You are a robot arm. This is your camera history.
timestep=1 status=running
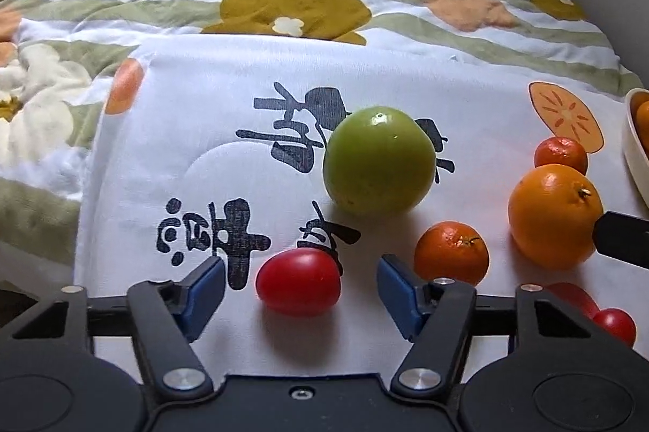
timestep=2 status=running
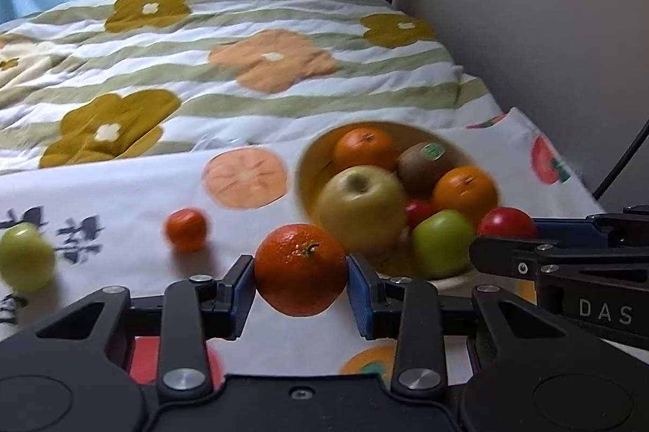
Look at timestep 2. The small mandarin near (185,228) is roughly 0.037 m across.
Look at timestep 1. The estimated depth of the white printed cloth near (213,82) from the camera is 0.248 m.
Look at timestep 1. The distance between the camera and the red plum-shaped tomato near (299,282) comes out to 0.159 m.
